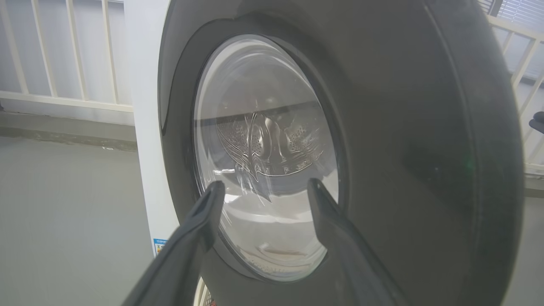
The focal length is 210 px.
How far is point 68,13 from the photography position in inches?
37.61

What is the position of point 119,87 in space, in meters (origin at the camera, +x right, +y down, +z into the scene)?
(-0.828, -0.333, 1.141)

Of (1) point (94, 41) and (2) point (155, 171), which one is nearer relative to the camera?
(2) point (155, 171)

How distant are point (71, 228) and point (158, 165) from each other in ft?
1.701

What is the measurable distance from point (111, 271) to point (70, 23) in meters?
1.165

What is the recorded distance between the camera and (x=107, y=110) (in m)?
1.250

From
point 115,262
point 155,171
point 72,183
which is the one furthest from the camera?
point 72,183

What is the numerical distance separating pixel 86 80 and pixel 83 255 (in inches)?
37.96

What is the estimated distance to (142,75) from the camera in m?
0.377

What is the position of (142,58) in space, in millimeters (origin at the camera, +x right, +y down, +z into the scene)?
(-225, -157, 366)

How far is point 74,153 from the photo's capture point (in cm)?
107.7

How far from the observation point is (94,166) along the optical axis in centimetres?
101.0

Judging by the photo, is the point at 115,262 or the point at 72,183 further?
the point at 72,183

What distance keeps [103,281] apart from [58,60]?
1164mm

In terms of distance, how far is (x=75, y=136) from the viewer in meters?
1.140

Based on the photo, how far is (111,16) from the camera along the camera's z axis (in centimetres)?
99.6

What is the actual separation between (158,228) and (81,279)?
10.32 inches

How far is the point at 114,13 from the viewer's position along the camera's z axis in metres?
0.992

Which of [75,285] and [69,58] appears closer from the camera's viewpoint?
[75,285]

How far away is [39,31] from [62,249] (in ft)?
3.599

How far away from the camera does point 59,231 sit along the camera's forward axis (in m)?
0.648

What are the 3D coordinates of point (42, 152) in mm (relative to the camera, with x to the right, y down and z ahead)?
(-1173, 25, 1037)

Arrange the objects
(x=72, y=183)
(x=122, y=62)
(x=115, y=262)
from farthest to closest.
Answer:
(x=122, y=62) → (x=72, y=183) → (x=115, y=262)
